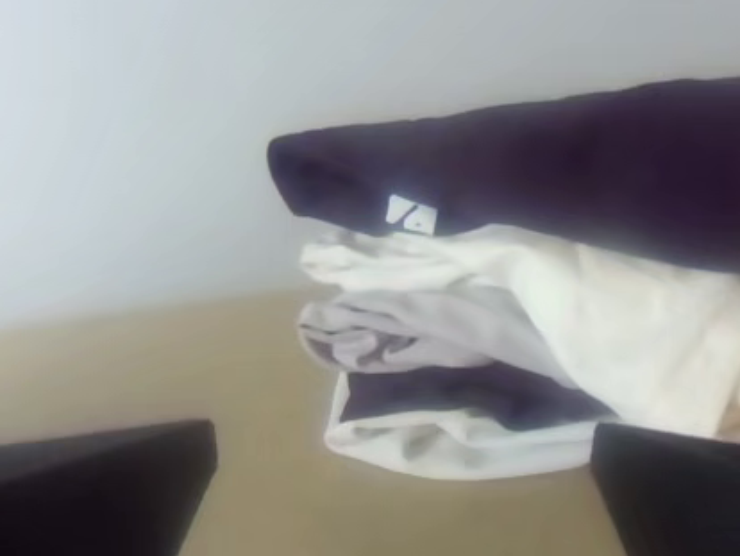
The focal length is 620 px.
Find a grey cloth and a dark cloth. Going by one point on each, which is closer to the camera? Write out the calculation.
Grey cloth: at (381, 331), depth ~ 32.3 cm
Dark cloth: at (667, 170), depth ~ 25.8 cm
Compare the depths: 25.8 < 32.3
Answer: dark cloth
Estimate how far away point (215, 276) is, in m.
0.762
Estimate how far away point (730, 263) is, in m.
0.227
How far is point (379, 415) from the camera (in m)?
0.320
